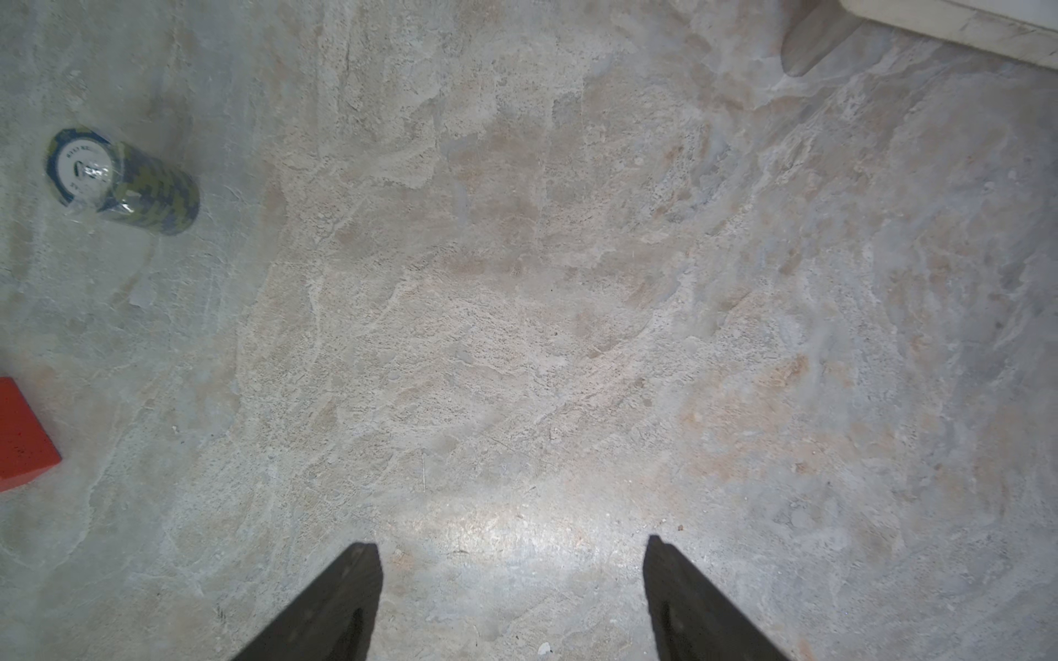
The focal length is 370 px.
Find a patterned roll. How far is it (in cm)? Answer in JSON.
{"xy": [122, 180], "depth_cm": 17.8}
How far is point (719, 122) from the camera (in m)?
0.224
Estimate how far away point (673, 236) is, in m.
0.228
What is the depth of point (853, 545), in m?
0.241
